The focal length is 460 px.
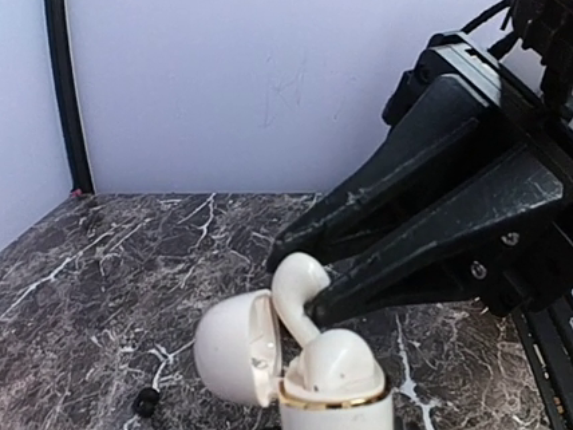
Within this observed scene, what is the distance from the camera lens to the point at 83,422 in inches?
13.30

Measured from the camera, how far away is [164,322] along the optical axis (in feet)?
1.52

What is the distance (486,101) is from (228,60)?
2.228 feet

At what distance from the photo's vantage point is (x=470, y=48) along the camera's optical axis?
153 millimetres

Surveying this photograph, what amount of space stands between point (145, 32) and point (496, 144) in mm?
762

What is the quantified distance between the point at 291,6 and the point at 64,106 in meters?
0.48

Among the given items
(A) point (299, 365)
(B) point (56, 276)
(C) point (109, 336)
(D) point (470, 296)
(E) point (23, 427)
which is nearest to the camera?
(A) point (299, 365)

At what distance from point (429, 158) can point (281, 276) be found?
53mm

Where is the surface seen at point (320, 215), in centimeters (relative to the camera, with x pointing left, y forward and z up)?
(-0.9, 12.3, 0.0)

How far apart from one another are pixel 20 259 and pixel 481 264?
0.65 metres

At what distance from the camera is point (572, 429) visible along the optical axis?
0.28 metres

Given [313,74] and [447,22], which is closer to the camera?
[447,22]

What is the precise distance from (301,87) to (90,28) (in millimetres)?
423

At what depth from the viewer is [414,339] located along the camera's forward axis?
40.8 centimetres

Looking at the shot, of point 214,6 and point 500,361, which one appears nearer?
point 500,361

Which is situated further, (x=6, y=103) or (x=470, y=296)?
(x=6, y=103)

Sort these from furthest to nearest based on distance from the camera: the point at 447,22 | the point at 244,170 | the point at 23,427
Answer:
the point at 244,170 → the point at 447,22 → the point at 23,427

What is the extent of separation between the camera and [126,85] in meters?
0.81

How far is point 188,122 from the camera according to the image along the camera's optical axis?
816mm

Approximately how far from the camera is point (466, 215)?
0.12m

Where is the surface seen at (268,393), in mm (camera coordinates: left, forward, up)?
(4, 82, -33)

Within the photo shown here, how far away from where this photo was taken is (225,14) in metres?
0.72

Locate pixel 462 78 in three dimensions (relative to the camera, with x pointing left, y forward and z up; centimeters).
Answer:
(-5.7, 13.8, 4.5)
